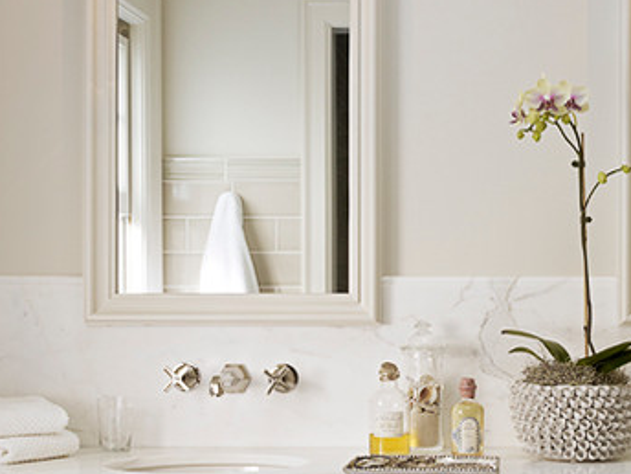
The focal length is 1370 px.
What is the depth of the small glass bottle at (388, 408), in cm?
268.8
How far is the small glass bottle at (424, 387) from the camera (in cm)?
273.0
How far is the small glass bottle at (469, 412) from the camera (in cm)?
267.4
